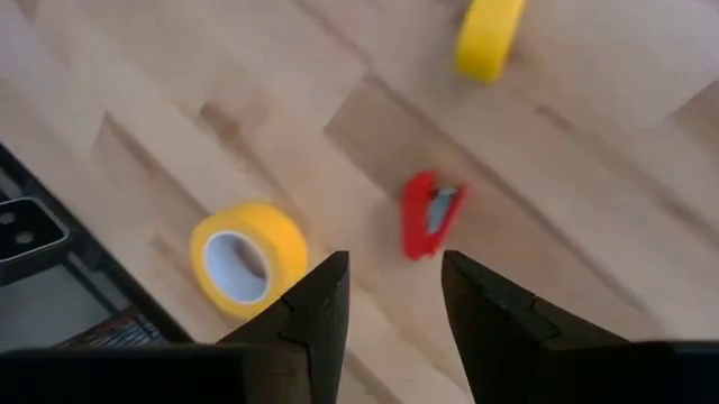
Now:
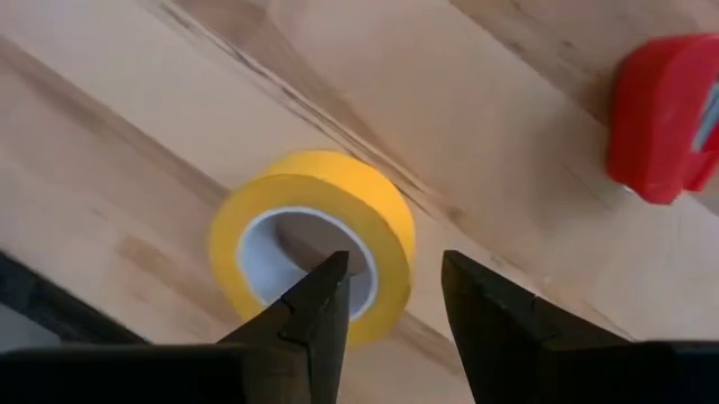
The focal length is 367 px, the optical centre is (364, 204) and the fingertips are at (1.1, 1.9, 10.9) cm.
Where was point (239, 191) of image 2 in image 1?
[212, 217]
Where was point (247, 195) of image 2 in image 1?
[214, 220]
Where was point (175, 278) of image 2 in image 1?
[182, 267]
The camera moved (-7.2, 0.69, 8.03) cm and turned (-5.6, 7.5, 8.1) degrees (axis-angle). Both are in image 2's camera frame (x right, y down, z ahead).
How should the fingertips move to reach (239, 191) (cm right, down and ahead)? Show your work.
Same point in image 1: (212, 217)
Lens distortion: small
Corrected for the turn = (212, 217) rotated by (5.6, -7.5, -8.1) degrees = (154, 207)
Shift in x = 154 - 239 = -85 px
Pixels from centre = 154 - 364 = -210 px
Depth = (focal length * move right - pixels from centre * move ahead) / shift = (367 * (-7.2) - (-210) * 8.03) / (-85) = (-2642.4 - (-1686.3)) / (-85) = -956.1 / (-85) = 11.2 cm
Right of the camera = (x - centre x) * depth / focal length = (239 - 364) * 11.2 / 367 = -3.8 cm
Down from the camera = (y - centre y) * depth / focal length = (191 - 204) * 11.2 / 367 = -0.4 cm
From the fingertips = (right, down, depth) - fingertips = (-3.8, -0.4, 11.2) - (1.1, 1.9, 10.9) = (-4.9, -2.3, 0.3) cm
Between the fingers? no
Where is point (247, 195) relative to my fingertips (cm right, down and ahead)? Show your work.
Same point in image 1: (214, 220)
Lens distortion: small
Corrected for the turn = (214, 220) rotated by (5.6, -7.5, -8.1) degrees = (156, 210)
Shift in x = 156 - 247 = -91 px
Pixels from centre = 156 - 364 = -208 px
Depth = (focal length * move right - pixels from centre * move ahead) / shift = (367 * (-7.2) - (-208) * 8.03) / (-91) = (-2642.4 - (-1670.24)) / (-91) = -972.16 / (-91) = 10.7 cm
Right of the camera = (x - centre x) * depth / focal length = (247 - 364) * 10.7 / 367 = -3.4 cm
Down from the camera = (y - centre y) * depth / focal length = (195 - 204) * 10.7 / 367 = -0.3 cm
From the fingertips = (right, down, depth) - fingertips = (-3.4, -0.3, 10.7) - (1.1, 1.9, 10.9) = (-4.5, -2.2, -0.2) cm
Between the fingers? no
